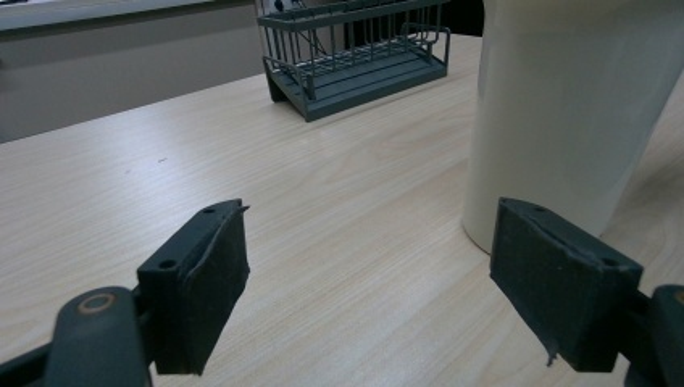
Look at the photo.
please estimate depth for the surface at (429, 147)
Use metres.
Approx. 0.33 m
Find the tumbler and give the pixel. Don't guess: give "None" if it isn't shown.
(565, 113)
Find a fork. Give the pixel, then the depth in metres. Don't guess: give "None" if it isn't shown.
None
